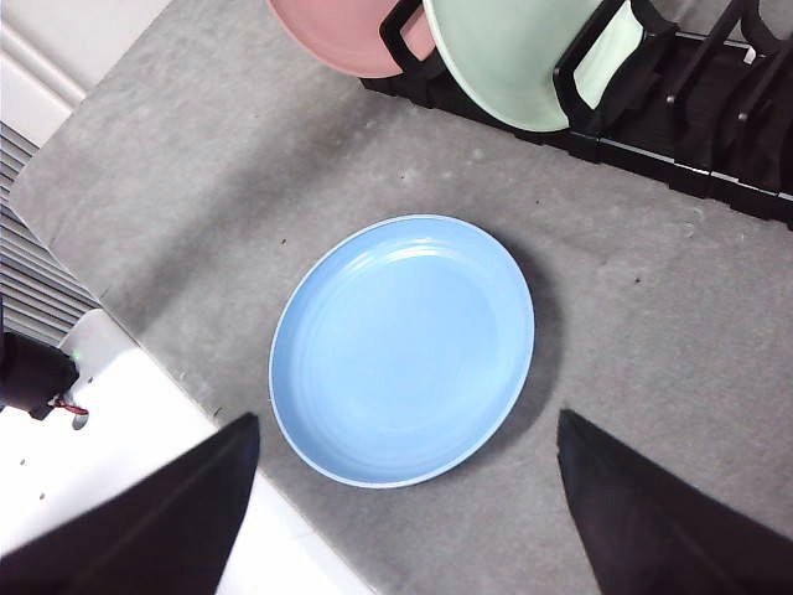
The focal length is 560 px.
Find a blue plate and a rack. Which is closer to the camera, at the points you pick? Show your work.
Blue plate: at (404, 346), depth ≈ 39.8 cm
Rack: at (693, 123), depth ≈ 36.0 cm
Compare the depths: 36.0 < 39.8
Closer: rack
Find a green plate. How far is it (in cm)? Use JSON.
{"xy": [521, 57], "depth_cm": 39.4}
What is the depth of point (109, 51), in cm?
138.5
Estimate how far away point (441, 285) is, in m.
0.405
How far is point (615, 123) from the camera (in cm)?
39.9
